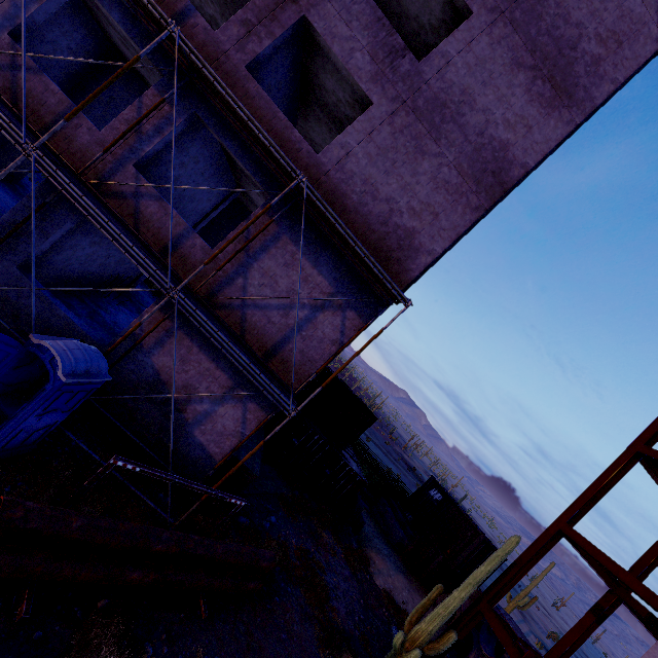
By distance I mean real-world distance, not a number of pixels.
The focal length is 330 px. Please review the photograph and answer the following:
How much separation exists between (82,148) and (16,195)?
388 inches

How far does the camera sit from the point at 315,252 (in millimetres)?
9555

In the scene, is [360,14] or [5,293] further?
[360,14]

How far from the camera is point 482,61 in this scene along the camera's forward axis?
31.9 feet

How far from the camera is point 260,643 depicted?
26.0 feet

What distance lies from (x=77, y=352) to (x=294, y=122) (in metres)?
14.0

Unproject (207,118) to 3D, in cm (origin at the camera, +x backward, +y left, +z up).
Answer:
(-884, 327, 565)

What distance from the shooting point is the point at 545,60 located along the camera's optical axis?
998 cm

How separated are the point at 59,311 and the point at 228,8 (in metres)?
13.1

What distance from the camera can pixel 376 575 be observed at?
1644 cm

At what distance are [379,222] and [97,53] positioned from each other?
15980 mm

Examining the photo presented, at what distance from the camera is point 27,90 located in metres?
8.22

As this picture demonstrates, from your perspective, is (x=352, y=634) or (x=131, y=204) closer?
(x=131, y=204)

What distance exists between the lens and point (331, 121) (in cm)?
1302

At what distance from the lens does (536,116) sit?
33.2 ft

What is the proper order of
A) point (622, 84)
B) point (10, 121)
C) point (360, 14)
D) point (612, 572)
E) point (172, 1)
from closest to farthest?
point (10, 121), point (172, 1), point (360, 14), point (612, 572), point (622, 84)

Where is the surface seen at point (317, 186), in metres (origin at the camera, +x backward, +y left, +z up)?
(-9.40, 0.34, 4.07)

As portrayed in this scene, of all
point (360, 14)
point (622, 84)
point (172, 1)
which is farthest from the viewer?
point (622, 84)

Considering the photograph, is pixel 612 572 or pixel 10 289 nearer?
pixel 10 289

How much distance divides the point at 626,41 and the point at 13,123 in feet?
55.9

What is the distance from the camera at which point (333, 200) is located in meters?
9.50

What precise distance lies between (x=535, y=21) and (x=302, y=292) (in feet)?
35.1

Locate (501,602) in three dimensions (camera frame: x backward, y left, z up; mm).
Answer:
(-55062, -28822, -45857)
